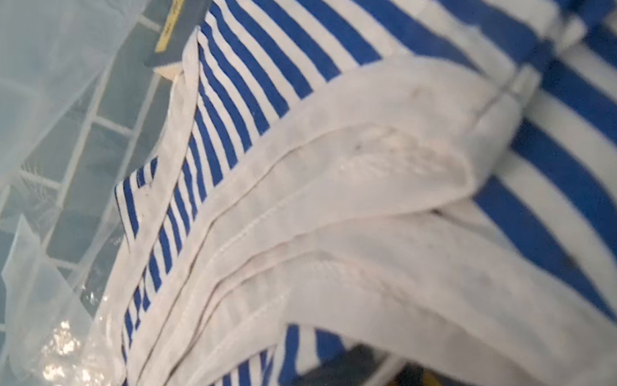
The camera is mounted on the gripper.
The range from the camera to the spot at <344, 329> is 89 mm.
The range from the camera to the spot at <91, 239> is 405 mm.
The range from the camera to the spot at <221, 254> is 141 mm.
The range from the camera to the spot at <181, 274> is 164 mm.
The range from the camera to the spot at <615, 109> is 76 mm.
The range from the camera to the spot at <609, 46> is 77 mm.
